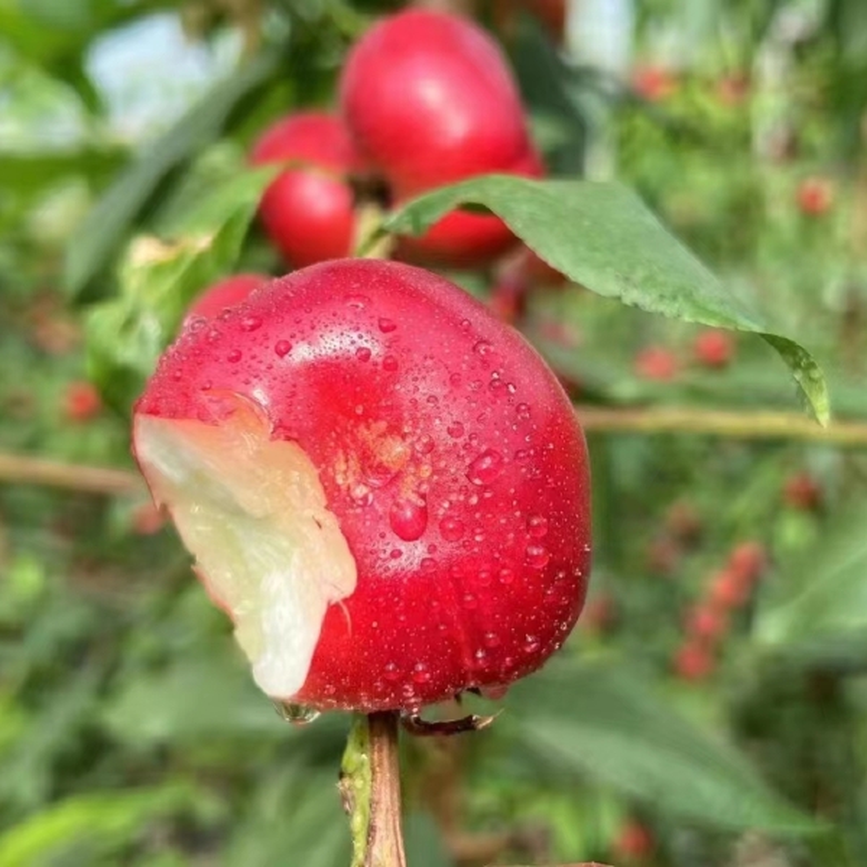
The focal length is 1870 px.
the ripe red fruit at <373, 486> grasp width (centimeters): 2.6
measured distance the ripe red fruit at <373, 486> to the green leaf at <611, 253> (centimeters): 2.2
